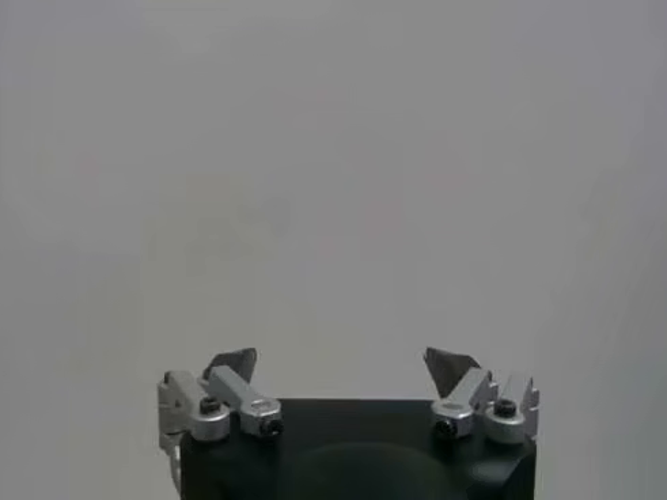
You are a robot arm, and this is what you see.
Point (228, 74) lies at roughly 17.9 inches from the camera.
The camera sees point (465, 344) at a depth of 19.1 inches.
Judging by eye, point (102, 370) is 18.8 inches from the camera.
Point (97, 343) and point (465, 344) are 15.8 inches apart.
Point (185, 163) sits 18.1 inches from the camera.
